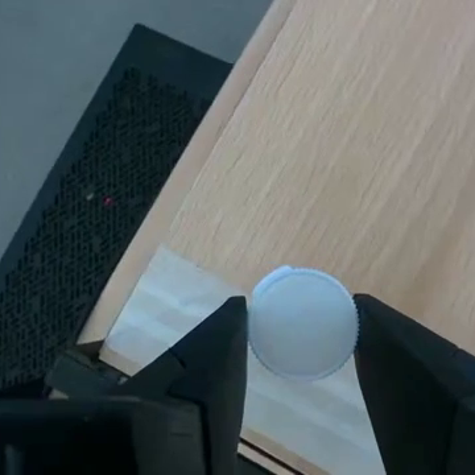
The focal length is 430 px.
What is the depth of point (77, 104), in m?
1.23
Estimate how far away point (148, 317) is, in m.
0.17
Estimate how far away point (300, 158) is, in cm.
17.5
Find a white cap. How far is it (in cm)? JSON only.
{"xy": [302, 310], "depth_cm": 10.6}
